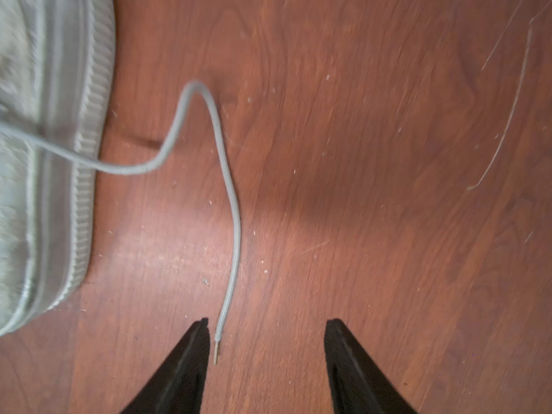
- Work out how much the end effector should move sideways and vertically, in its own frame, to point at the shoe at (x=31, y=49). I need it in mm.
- left: 115 mm / up: 99 mm
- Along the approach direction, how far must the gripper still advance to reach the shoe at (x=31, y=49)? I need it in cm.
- 6.7 cm
